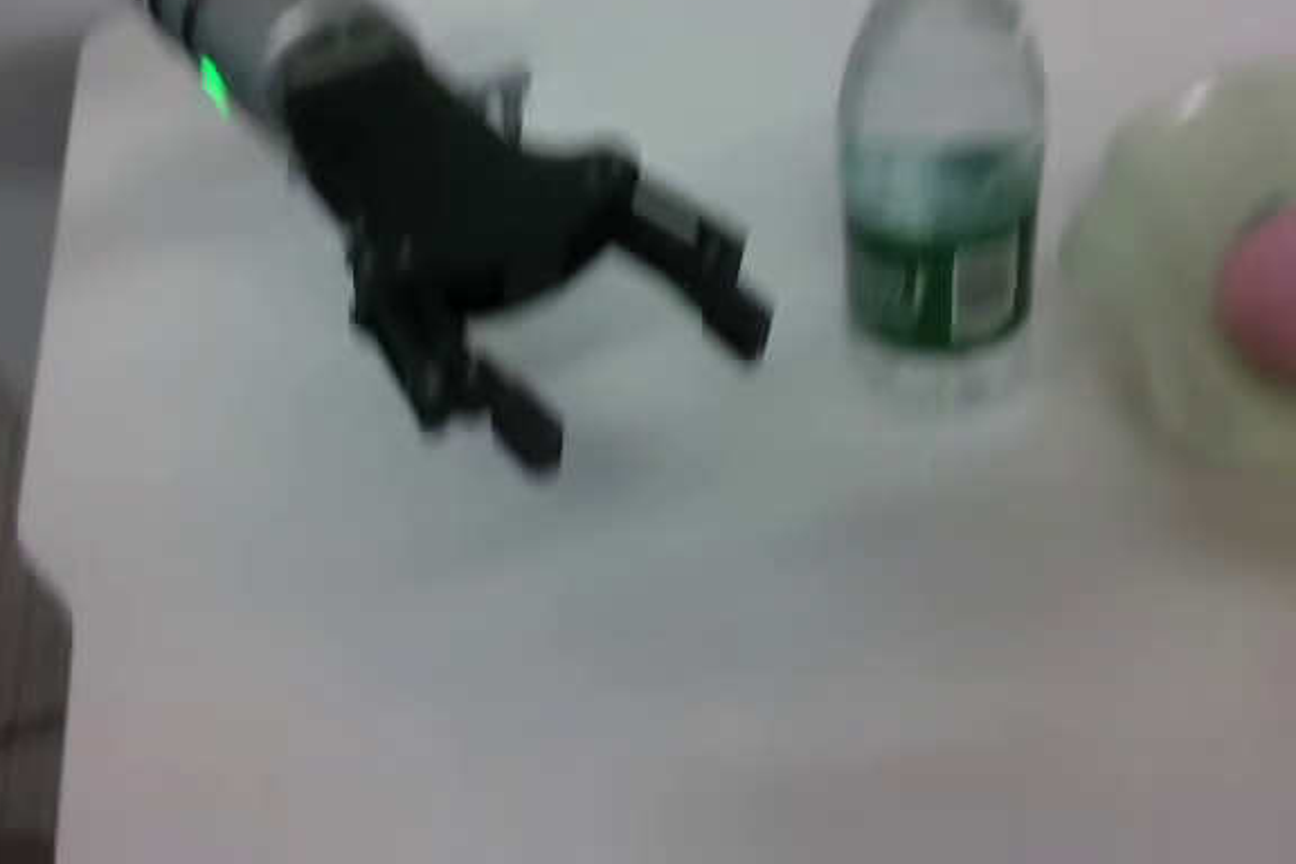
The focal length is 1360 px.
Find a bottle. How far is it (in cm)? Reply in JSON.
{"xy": [941, 165], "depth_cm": 38.1}
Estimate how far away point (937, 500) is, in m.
0.42
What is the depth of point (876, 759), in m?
0.36
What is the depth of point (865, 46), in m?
0.38
